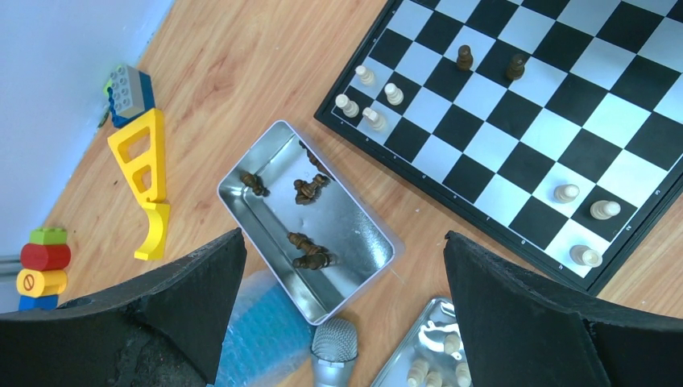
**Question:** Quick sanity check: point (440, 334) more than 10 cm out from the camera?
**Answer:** Yep.

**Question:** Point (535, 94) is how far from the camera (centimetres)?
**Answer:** Approx. 31.3 cm.

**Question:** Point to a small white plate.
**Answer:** No small white plate in this image.

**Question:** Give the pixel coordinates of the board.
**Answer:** (515, 153)

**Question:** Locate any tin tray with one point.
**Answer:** (266, 235)

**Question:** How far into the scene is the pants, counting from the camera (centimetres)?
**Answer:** Not in the image.

